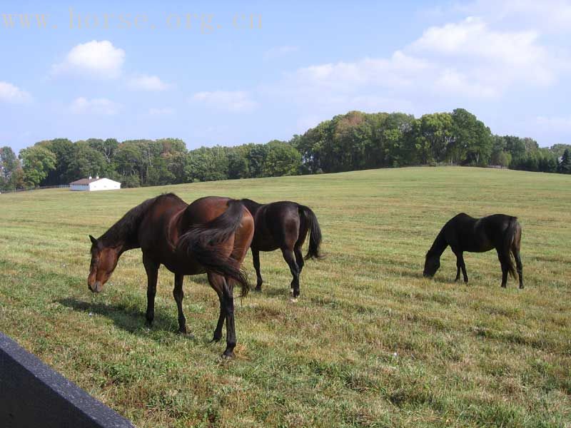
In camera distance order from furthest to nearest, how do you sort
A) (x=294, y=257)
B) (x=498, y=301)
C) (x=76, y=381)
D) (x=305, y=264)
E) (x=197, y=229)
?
(x=305, y=264), (x=294, y=257), (x=498, y=301), (x=197, y=229), (x=76, y=381)

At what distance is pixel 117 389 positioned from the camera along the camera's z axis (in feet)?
14.9

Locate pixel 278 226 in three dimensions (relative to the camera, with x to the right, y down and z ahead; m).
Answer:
(-0.15, 0.25, 9.29)

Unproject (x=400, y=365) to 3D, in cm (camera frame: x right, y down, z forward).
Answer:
(133, 176, 532)

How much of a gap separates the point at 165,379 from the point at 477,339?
13.9 feet

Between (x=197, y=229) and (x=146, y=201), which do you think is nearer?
(x=197, y=229)

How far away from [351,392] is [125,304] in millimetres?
4636

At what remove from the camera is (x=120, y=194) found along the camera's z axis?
5700 cm

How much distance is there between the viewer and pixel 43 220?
1068 inches

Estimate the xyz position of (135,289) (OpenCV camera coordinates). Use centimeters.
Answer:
(-290, 146, 890)

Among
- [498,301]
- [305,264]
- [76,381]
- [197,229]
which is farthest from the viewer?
[305,264]

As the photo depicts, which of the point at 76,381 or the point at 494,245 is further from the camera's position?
the point at 494,245

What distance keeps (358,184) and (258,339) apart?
173 ft

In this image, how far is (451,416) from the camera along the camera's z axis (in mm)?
4137

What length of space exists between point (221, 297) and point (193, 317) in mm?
1467

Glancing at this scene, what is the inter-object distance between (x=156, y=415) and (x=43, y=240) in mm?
14497

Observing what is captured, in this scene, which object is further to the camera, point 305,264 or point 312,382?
point 305,264

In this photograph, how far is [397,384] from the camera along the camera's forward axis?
477cm

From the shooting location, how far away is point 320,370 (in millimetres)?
5117

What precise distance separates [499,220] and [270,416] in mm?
8445

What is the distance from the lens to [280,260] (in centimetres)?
1305

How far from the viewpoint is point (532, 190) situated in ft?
137

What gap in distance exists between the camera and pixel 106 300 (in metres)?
8.00
